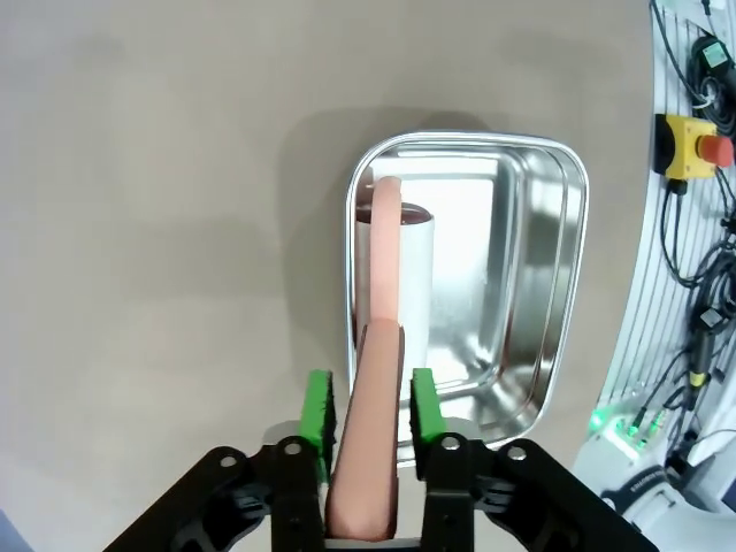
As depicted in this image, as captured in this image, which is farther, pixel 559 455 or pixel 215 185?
pixel 559 455

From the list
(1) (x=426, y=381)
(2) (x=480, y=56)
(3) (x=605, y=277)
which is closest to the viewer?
(1) (x=426, y=381)

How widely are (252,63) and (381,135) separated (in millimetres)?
78

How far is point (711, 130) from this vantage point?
361 millimetres

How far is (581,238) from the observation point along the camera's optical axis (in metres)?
0.201

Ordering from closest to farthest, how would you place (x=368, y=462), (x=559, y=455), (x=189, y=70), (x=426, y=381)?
(x=368, y=462)
(x=426, y=381)
(x=189, y=70)
(x=559, y=455)

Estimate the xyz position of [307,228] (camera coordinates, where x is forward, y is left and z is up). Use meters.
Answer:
(0.224, 0.032, 0.029)

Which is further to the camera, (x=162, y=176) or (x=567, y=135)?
(x=567, y=135)

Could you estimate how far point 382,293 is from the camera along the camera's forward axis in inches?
6.71

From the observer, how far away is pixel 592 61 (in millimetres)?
222

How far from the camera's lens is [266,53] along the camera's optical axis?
18.5 cm

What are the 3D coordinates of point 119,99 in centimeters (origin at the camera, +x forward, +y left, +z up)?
(17.5, 12.8, 9.4)

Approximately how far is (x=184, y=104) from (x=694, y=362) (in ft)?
2.653

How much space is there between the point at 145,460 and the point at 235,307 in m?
0.146

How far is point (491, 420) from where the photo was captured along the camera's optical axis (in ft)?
0.846

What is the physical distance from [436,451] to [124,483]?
0.282 meters

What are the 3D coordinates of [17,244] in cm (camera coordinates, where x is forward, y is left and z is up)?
(18.4, 20.6, 2.2)

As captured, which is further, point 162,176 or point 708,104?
point 708,104

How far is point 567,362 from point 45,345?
382mm

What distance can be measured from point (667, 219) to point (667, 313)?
0.162 metres

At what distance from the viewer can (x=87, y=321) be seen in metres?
0.212

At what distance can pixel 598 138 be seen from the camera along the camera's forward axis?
0.243 meters

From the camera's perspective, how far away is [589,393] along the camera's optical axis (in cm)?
33.2
